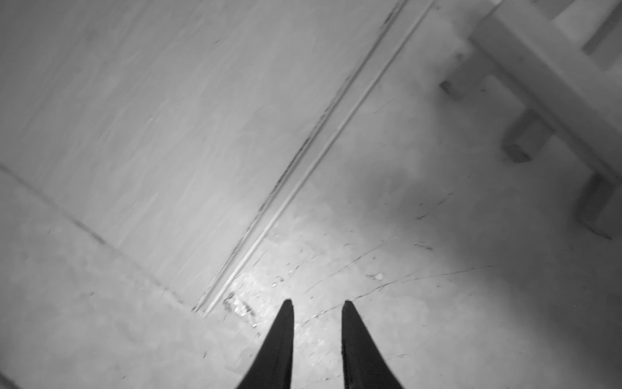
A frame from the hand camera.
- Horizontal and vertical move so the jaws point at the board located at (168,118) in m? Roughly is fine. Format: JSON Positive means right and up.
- {"right_m": -0.12, "up_m": 0.06}
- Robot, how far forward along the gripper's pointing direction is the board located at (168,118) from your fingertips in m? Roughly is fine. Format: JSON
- {"estimate_m": 0.11}
